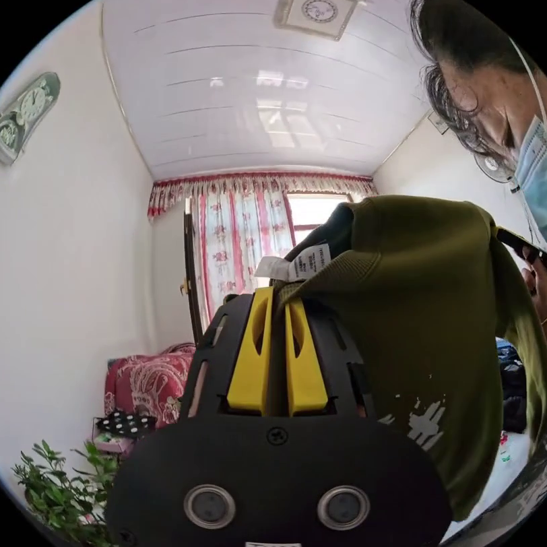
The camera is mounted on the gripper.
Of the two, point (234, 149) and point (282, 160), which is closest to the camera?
That would be point (234, 149).
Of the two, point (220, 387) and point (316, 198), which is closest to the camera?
That would be point (220, 387).
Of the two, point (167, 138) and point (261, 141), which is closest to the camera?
That would be point (167, 138).
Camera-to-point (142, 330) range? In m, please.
Point (142, 330) sits about 1.51 metres away.
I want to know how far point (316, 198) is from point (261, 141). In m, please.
Close to 1.13 metres.
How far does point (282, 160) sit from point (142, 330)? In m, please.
It comes to 2.60 metres.
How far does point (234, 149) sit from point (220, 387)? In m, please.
Best guess: 2.53 metres.
